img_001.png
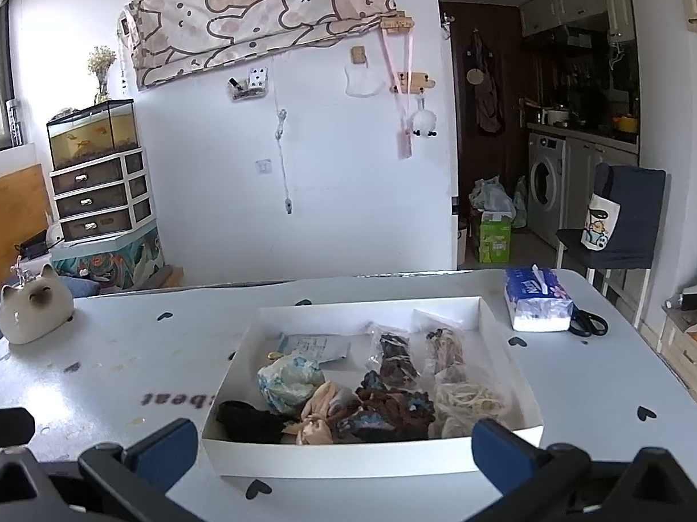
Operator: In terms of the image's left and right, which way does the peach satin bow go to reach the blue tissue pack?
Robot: Right
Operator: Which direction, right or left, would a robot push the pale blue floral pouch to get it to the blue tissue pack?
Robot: Right
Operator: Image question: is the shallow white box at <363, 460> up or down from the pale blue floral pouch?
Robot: Down
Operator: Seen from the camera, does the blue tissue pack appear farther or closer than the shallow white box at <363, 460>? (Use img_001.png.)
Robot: Farther
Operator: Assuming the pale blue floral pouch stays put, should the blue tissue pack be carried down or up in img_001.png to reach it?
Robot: Down
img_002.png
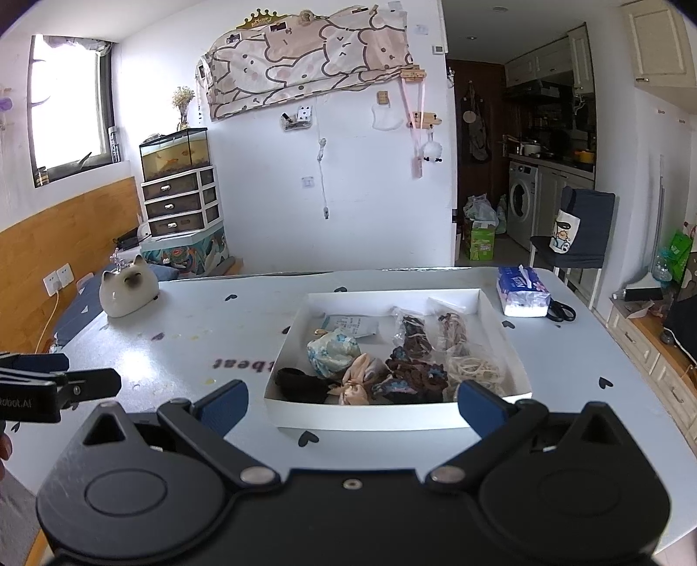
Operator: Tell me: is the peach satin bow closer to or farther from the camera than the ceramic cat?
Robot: Closer
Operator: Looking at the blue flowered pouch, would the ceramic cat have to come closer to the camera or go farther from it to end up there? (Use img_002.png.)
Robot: Closer
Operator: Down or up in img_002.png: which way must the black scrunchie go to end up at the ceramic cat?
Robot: Up
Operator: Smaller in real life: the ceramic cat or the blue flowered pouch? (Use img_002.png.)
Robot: The blue flowered pouch
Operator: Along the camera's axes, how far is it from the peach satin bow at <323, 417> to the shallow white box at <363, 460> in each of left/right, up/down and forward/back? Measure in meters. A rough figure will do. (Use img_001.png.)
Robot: Right by 0.04 m, then down by 0.03 m, then back by 0.06 m
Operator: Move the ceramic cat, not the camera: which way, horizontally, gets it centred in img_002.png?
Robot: Right
